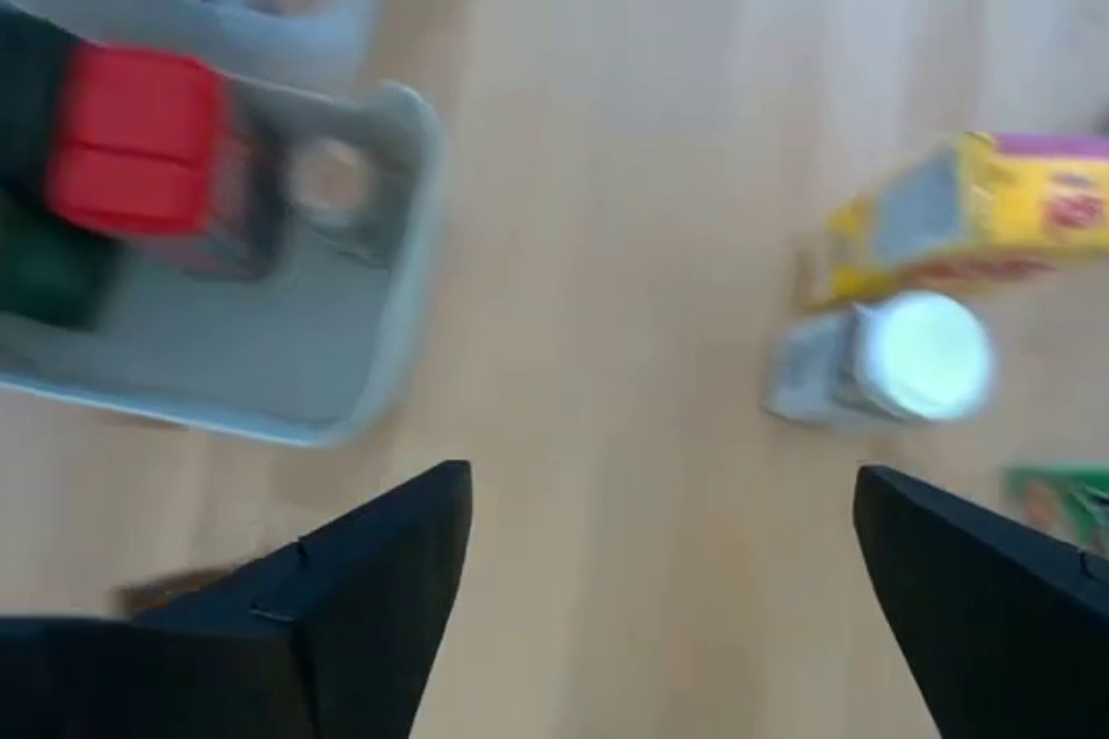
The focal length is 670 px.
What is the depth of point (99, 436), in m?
0.295
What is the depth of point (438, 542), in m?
0.090
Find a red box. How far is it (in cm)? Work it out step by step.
Position in the image: (136, 140)
Edges: (124, 235), (163, 52)
Span in the image = sqrt((163 - 124)**2 + (235 - 52)**2) = 187 px
Physical span ~ 6.7 cm
Distance = focal length * physical span / span in the image = 670 * 6.7 / 187 = 24.0 cm
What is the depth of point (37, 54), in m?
0.228
